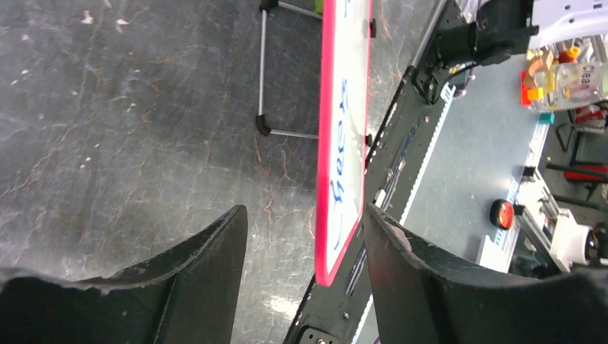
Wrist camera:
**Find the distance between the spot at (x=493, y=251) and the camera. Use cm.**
Approximately 69.3 cm.

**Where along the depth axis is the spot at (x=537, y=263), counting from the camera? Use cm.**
It's about 94.7 cm away.

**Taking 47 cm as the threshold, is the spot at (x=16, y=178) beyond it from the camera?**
nope

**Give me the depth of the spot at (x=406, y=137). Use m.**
I'd estimate 0.515 m.

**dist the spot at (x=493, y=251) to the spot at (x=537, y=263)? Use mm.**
Roughly 400 mm.

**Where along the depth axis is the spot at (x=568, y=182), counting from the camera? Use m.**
The depth is 2.526 m.

